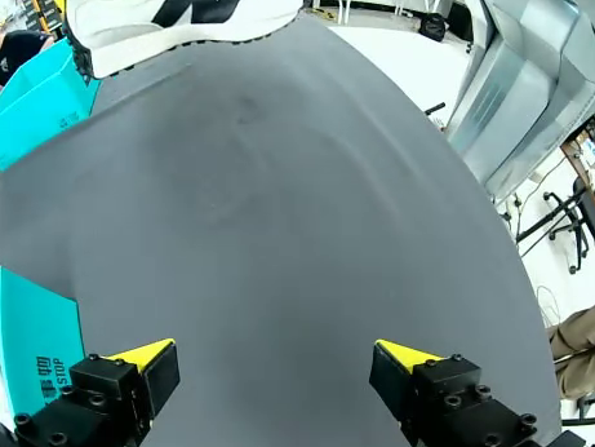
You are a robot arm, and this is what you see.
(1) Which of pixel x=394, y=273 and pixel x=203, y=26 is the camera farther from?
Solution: pixel x=394, y=273
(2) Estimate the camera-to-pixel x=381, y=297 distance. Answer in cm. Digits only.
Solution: 30.2
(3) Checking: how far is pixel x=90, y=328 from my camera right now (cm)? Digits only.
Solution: 24.7
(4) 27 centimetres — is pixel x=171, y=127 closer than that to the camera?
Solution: nope
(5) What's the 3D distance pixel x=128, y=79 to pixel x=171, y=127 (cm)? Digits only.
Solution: 27.2
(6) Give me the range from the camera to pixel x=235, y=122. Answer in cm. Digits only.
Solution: 42.1
